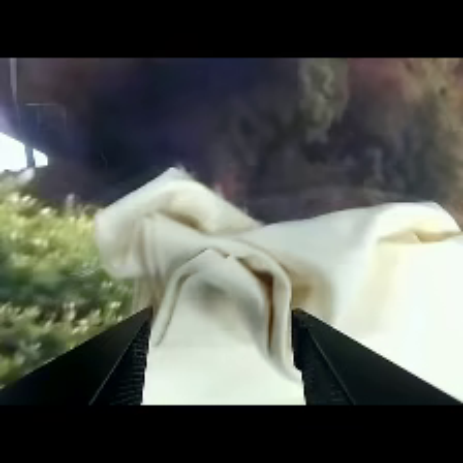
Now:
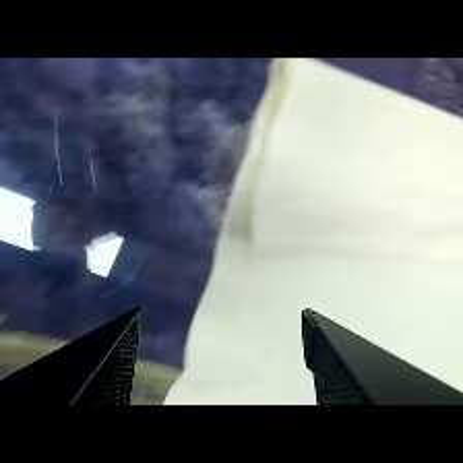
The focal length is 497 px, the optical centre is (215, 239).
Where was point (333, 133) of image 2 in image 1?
out of view
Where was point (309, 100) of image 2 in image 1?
out of view
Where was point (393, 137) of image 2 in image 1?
out of view
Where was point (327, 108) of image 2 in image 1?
out of view
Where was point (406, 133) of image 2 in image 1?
out of view
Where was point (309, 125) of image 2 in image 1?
out of view
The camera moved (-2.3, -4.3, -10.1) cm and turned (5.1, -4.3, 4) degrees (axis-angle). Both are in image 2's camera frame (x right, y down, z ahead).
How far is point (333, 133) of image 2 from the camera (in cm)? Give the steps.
Same point in image 1: out of view, so can't triangulate
Estimated depth ~ 31.4 cm
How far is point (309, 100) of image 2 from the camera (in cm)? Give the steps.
Same point in image 1: out of view, so can't triangulate
Estimated depth ~ 30.3 cm
